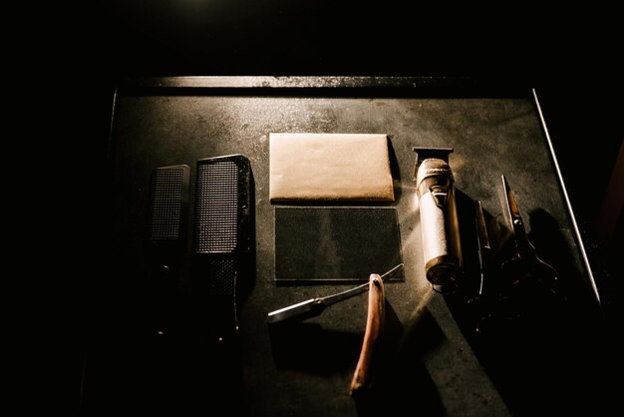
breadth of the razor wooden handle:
1.7 cm
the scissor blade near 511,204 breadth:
1.0 cm
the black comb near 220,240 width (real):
6.0 cm
